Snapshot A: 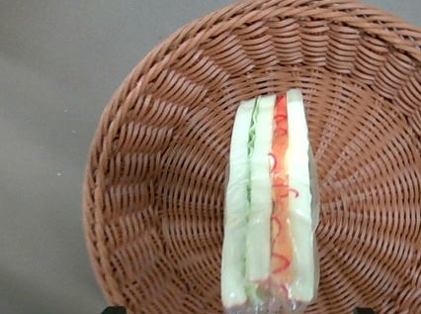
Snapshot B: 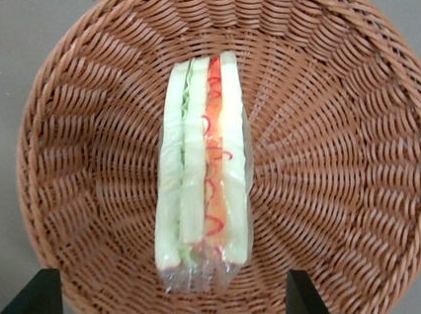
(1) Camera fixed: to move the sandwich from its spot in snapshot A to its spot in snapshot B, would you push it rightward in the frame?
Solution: no
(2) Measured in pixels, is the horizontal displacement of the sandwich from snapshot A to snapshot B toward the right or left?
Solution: left
